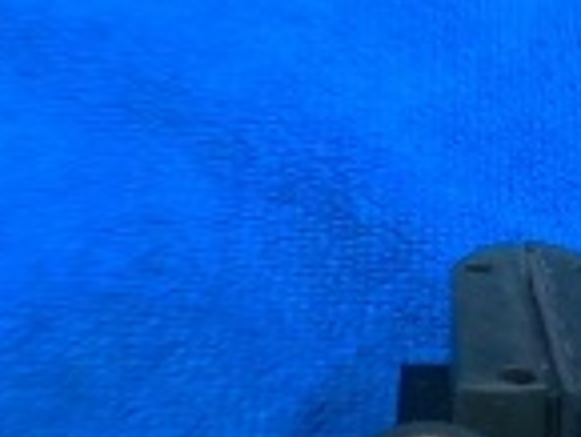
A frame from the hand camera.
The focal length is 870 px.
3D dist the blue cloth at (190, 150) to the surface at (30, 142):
1 inch
